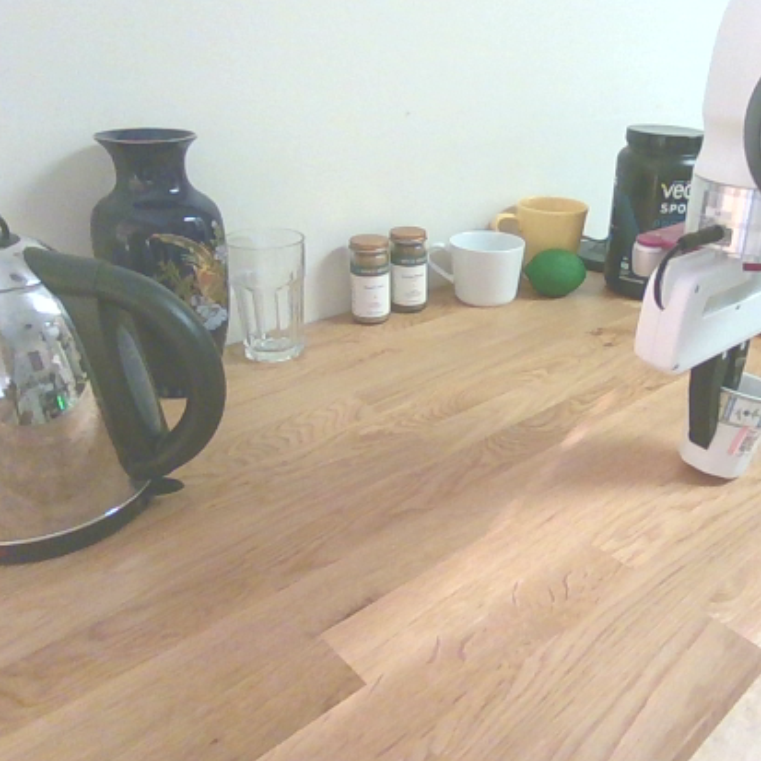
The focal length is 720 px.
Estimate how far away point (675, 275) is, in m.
0.486
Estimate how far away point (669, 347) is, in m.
0.494
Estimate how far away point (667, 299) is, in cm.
48.9
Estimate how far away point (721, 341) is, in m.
0.535
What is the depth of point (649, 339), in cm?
50.6
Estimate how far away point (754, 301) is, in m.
0.549
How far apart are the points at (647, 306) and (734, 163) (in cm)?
11.2
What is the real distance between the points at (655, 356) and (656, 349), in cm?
0.6
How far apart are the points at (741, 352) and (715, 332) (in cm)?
7.0
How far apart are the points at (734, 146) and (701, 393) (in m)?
0.202
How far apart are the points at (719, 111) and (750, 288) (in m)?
0.136
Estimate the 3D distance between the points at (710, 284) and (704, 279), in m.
0.010
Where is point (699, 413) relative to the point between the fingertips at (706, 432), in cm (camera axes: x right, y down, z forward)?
-1.1, -1.7, -1.5
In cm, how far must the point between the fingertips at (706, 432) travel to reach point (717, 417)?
2.6
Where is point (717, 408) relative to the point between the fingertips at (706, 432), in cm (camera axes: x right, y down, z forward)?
0.1, -2.3, -2.7
